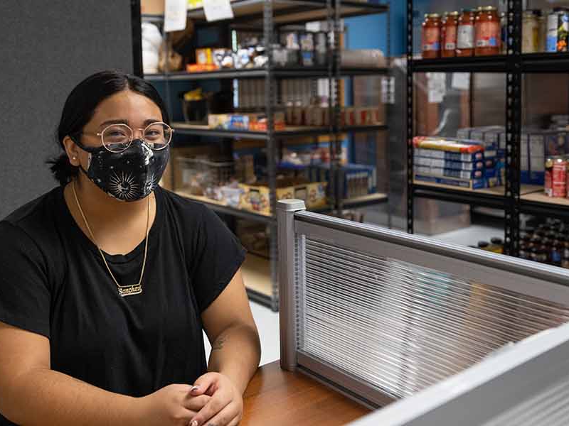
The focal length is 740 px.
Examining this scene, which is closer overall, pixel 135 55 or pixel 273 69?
pixel 135 55

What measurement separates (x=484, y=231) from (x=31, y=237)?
18.1ft

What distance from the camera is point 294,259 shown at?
5.38 feet

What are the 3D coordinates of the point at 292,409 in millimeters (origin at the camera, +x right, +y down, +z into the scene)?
(17, 389, 1471)

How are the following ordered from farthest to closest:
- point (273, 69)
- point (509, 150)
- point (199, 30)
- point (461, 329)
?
point (199, 30)
point (273, 69)
point (509, 150)
point (461, 329)

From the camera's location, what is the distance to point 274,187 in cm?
439

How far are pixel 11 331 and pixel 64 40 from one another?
1.09 meters

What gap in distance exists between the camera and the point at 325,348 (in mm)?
1599

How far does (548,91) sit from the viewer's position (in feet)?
20.8

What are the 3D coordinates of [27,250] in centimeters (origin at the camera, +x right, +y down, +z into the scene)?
(-49, 7, 146)

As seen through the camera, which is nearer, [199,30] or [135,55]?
[135,55]

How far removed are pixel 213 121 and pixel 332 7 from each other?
42.5 inches

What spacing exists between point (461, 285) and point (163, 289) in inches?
24.9

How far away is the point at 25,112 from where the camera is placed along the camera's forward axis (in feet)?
7.12

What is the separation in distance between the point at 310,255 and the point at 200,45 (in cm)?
441

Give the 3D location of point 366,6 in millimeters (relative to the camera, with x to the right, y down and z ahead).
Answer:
(509, -1282, 4563)

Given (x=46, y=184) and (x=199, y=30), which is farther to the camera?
(x=199, y=30)

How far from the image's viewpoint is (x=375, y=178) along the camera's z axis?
16.5ft

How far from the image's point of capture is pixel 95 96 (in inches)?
59.5

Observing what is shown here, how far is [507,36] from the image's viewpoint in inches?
102

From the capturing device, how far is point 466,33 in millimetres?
2764

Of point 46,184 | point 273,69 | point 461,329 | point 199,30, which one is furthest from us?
point 199,30

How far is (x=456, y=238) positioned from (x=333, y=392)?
4.94 m
